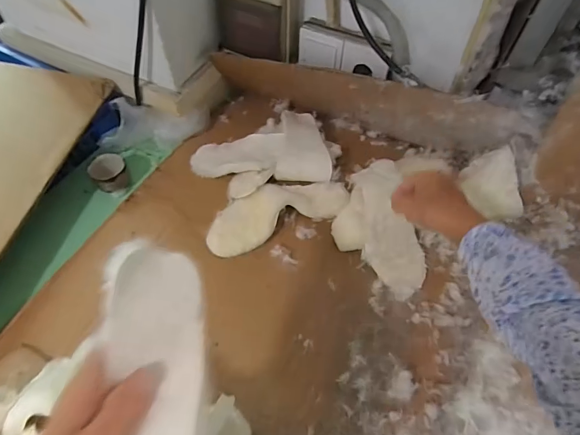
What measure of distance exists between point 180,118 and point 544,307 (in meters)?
0.642

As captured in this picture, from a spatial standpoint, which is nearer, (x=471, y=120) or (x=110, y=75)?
(x=471, y=120)

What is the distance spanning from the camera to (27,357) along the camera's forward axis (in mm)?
511

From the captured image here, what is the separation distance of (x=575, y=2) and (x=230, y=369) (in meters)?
0.647

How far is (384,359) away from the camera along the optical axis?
0.512m

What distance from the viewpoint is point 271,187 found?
641 millimetres

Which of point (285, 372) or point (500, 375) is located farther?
point (285, 372)

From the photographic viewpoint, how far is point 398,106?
2.195 feet

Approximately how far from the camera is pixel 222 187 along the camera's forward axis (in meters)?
0.683

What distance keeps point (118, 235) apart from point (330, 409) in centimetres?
41.6

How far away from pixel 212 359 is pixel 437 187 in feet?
1.162

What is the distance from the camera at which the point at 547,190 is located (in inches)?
23.22

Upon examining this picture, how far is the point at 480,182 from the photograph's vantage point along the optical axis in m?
0.591

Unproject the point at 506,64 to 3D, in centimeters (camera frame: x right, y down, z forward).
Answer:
(32.5, -23.0, 57.3)

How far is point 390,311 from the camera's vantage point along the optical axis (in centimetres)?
55.4

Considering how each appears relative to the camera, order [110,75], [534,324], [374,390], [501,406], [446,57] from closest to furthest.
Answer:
[534,324], [501,406], [374,390], [446,57], [110,75]

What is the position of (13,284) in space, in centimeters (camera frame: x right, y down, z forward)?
(-46.5, 11.2, 64.4)

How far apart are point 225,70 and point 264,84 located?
0.080 m

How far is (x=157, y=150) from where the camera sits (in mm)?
746

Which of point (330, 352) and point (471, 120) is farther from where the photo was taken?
point (471, 120)

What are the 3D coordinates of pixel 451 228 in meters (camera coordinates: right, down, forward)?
(0.168, 0.011, 0.396)

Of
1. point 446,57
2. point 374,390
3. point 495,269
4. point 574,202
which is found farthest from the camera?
point 446,57

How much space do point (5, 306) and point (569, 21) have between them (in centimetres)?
93.8
